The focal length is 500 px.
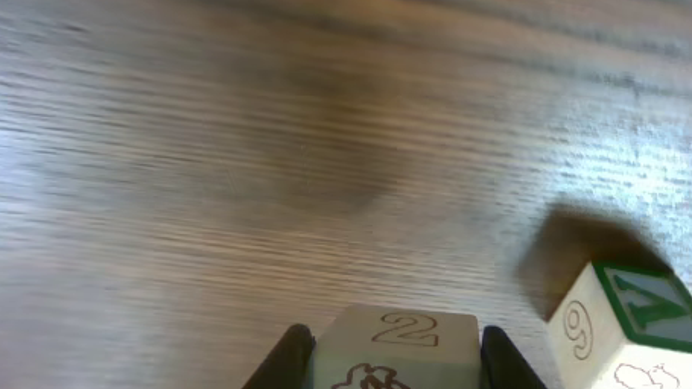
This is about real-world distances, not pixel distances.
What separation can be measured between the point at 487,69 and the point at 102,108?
0.091 meters

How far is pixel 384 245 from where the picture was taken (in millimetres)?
141

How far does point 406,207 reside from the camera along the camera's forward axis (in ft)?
0.433

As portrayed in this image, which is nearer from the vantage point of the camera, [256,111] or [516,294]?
[256,111]

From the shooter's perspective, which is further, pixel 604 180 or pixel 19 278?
pixel 19 278

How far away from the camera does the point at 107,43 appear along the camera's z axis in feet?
0.367

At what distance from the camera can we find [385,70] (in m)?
0.110

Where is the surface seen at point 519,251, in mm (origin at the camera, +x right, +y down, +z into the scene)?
(50, 16, 138)

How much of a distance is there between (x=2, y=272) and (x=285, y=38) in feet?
0.382

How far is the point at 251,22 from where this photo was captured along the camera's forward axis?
0.106 m

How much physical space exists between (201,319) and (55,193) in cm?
5.7

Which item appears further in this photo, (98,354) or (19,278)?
(98,354)

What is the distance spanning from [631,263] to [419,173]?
7.1 cm

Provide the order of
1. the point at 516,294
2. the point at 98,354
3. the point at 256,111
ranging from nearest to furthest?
the point at 256,111, the point at 516,294, the point at 98,354

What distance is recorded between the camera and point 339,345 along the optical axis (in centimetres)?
8.3

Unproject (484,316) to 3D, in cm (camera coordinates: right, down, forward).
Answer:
(4.4, 3.9, 15.5)

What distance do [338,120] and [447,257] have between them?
5.3 cm

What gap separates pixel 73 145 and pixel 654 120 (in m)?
0.143

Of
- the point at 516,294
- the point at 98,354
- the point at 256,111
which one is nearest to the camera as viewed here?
the point at 256,111

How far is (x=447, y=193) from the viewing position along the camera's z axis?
0.128 meters

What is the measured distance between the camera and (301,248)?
143 millimetres

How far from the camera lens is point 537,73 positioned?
0.352 ft

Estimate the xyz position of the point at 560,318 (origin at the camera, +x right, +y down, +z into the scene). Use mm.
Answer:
(66, 38, 148)
